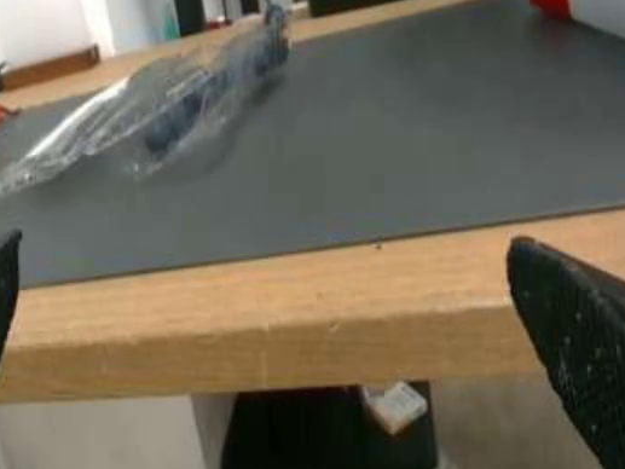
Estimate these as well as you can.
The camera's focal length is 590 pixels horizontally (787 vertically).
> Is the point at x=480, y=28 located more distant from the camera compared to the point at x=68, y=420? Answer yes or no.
no
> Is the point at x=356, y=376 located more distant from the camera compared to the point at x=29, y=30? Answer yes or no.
no
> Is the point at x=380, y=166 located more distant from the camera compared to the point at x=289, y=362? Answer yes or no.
yes
